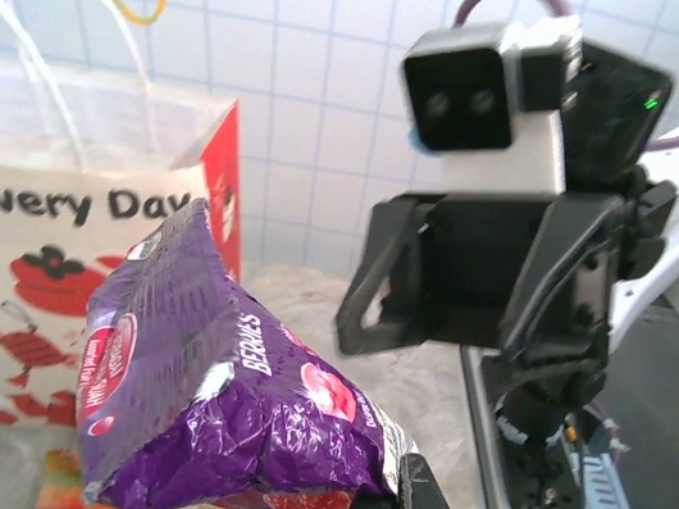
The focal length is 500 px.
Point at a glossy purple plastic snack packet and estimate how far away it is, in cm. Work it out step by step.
Location: (206, 404)
Edge pixels: (110, 504), (298, 339)
Apparent span = √((298 − 110)² + (504 − 339)²) = 250 px
True span ≈ 3.4 cm
Depth = focal length × true span / apparent span = 500 × 3.4 / 250 = 6.8 cm
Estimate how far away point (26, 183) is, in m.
0.25
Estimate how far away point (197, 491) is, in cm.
6.4
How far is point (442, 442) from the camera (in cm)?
49.3
